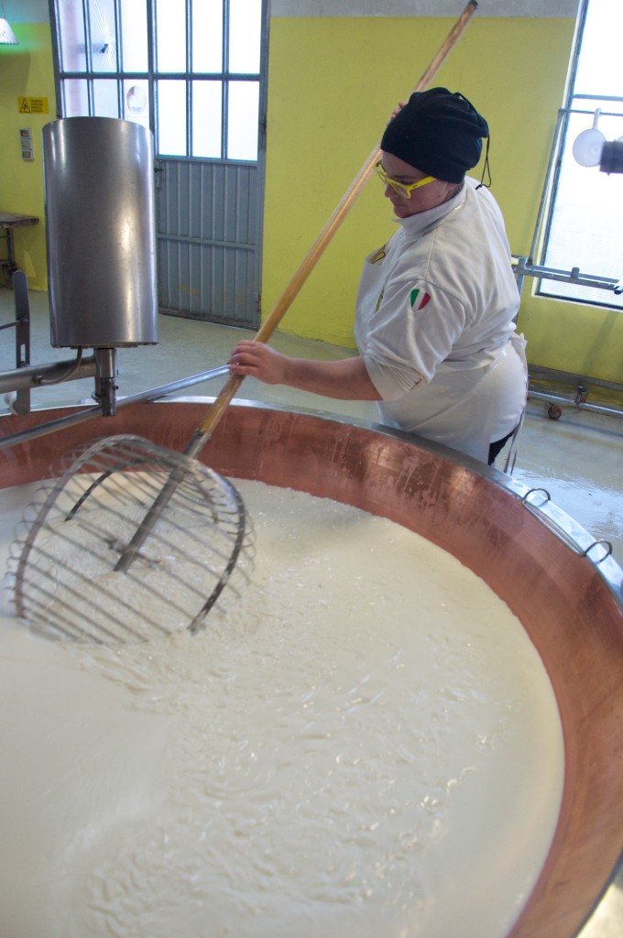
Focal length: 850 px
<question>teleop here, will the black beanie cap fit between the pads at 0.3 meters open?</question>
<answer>Yes</answer>
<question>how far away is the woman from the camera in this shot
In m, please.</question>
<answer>2.05</answer>
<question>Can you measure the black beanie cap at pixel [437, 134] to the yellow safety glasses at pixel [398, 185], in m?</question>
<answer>0.16</answer>
